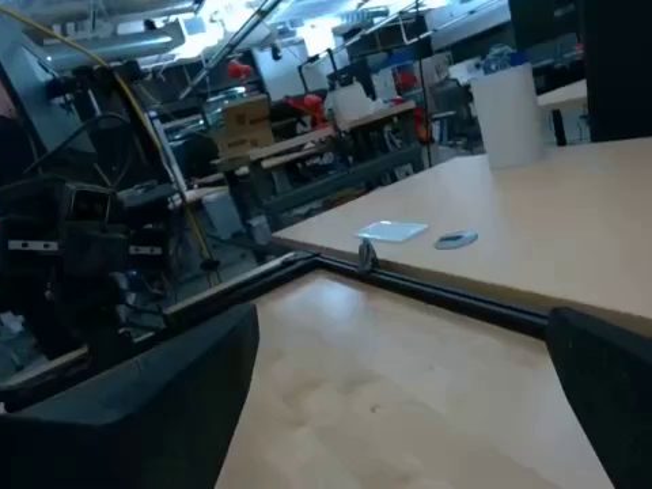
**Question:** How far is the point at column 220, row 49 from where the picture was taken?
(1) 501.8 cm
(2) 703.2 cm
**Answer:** 1

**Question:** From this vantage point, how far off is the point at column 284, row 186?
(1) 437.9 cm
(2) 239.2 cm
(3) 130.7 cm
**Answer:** 2

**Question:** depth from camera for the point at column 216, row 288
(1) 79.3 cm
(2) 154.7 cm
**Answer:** 1

